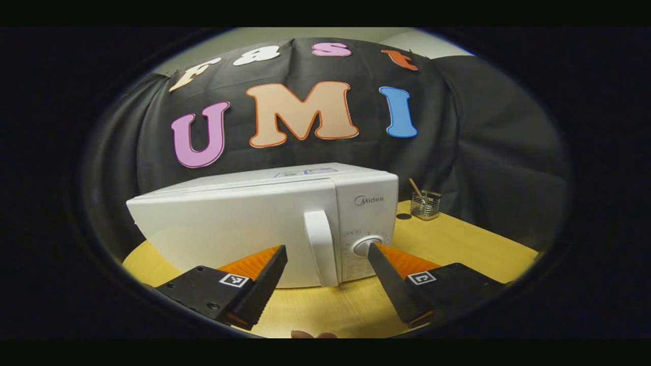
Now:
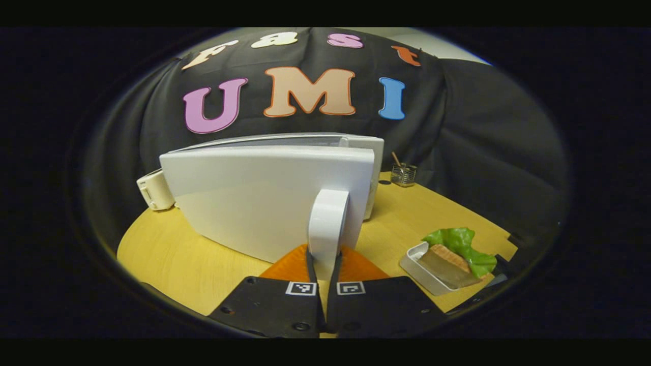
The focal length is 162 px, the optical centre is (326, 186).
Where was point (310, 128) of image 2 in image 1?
[309, 158]
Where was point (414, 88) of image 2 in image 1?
[419, 96]
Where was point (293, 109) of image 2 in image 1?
[283, 135]
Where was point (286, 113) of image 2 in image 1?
[276, 141]
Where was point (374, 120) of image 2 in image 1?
[383, 141]
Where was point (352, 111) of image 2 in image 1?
[354, 132]
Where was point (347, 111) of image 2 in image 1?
[349, 132]
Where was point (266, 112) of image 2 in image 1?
[253, 141]
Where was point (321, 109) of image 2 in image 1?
[317, 133]
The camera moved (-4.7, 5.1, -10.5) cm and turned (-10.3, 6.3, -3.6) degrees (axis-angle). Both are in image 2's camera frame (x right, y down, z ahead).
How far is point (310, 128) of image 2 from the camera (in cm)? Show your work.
In image 1: (309, 158)
Lens distortion: too large to triangulate
Estimated depth ≈ 57.4 cm
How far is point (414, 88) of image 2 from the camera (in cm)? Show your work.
In image 1: (419, 96)
Lens distortion: too large to triangulate
Estimated depth ≈ 57.0 cm
